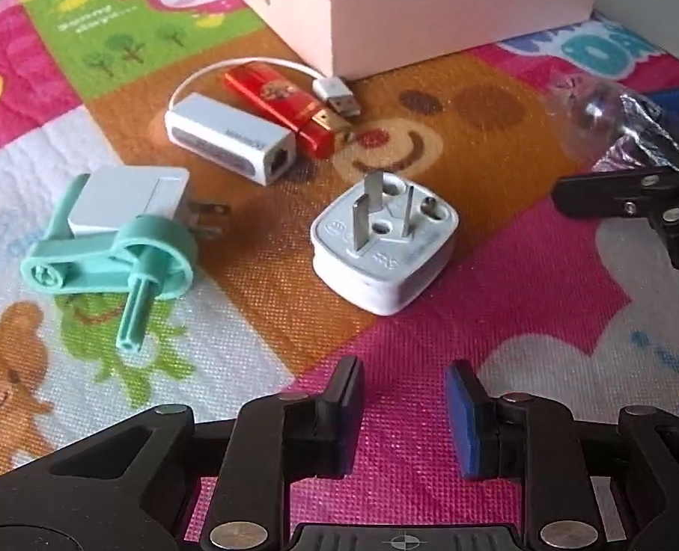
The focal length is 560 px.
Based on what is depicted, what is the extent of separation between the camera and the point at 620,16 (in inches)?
24.79

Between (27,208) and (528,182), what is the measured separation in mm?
225

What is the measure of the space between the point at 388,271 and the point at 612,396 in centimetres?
8.6

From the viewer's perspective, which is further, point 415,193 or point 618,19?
point 618,19

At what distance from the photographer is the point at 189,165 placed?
9.45 inches

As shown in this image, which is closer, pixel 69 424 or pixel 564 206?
pixel 69 424

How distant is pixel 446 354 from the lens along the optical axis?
18.0 centimetres

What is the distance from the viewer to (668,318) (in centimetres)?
18.3

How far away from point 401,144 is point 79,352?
16.2 cm

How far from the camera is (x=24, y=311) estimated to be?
0.189m

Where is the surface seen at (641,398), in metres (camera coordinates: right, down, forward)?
(0.100, 0.043, 0.165)

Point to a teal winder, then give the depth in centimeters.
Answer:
(96, 249), 18.0 centimeters

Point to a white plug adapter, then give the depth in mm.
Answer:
(383, 242), 181 mm

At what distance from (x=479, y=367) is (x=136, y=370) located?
11.3 centimetres

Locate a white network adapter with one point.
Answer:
(230, 137)

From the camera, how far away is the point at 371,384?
174 mm

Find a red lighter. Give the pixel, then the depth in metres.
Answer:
[282,104], 0.249 metres

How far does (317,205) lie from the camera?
0.224m

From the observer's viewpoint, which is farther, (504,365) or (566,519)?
(504,365)

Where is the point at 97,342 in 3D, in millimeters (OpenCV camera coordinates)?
(-85, 24, 183)

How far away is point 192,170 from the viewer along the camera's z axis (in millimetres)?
238
